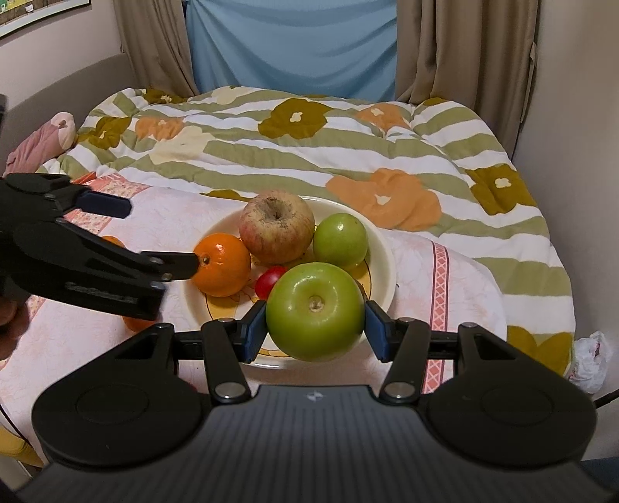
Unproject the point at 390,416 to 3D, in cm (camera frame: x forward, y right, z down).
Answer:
(4.9, 1.6, 3.6)

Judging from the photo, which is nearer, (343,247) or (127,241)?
(343,247)

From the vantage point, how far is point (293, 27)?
1.170 m

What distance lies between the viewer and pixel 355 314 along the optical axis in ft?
0.393

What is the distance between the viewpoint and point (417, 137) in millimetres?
812

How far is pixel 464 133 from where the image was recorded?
0.837m

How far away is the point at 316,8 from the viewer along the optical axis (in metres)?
1.079

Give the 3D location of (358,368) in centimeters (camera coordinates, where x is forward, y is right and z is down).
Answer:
(21.8, 3.7, 10.7)

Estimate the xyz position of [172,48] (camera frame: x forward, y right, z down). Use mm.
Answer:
(1188, -767, -1036)

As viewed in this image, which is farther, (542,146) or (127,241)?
(542,146)

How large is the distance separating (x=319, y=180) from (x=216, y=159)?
0.339 metres

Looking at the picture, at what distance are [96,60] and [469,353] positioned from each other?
189.9 centimetres

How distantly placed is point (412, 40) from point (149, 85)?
1.461 meters

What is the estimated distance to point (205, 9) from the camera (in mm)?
1138

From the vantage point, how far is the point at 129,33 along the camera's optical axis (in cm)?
111.2

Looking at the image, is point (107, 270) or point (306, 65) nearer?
point (107, 270)

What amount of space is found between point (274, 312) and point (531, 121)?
1.340 m

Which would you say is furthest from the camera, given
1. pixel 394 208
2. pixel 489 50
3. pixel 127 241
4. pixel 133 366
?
pixel 489 50

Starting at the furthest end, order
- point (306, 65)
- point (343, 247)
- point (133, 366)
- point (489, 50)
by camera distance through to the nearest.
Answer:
point (306, 65)
point (489, 50)
point (343, 247)
point (133, 366)

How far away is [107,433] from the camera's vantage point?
0.112 ft

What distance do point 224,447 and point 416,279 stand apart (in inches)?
10.60

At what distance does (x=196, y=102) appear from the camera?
1233 mm

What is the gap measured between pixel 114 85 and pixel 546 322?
199.4cm
